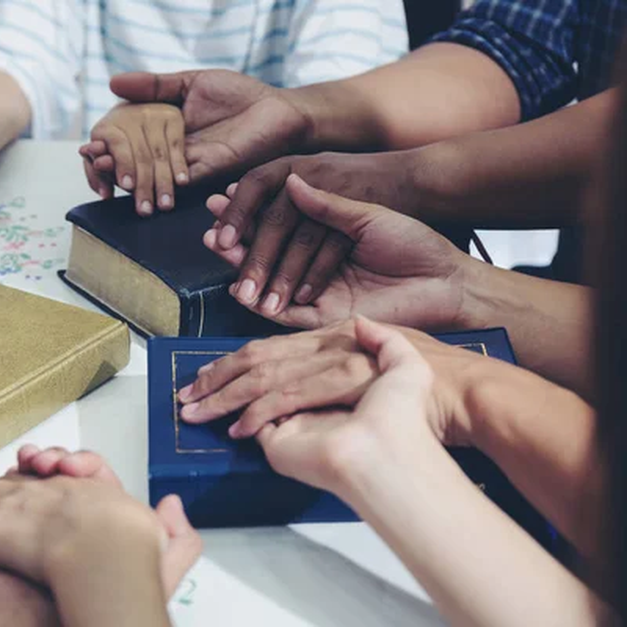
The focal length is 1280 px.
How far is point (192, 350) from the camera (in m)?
0.69
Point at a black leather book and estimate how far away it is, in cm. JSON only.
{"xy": [157, 270], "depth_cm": 74.3}
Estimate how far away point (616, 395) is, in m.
0.43
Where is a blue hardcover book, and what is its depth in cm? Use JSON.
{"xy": [245, 467], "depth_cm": 61.5}
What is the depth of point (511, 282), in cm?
76.1
